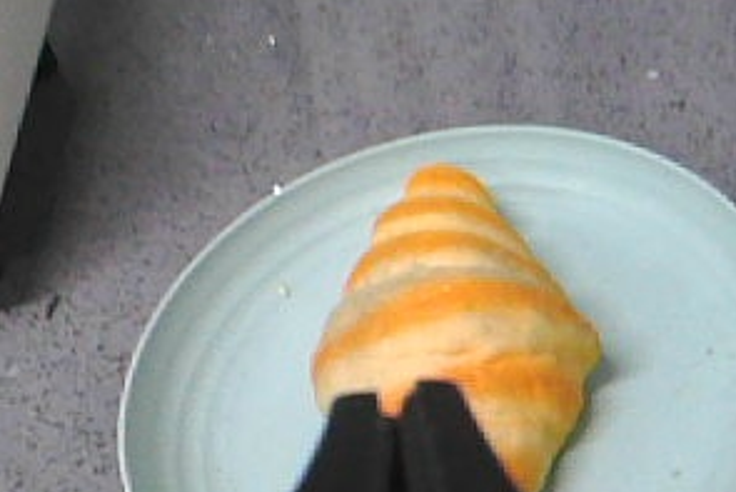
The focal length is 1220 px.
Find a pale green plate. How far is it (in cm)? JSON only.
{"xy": [677, 278], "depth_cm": 38.6}
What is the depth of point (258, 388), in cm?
39.4
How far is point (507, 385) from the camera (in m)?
0.330
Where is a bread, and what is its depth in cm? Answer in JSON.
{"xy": [450, 298], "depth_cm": 33.8}
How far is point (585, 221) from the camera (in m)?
0.414
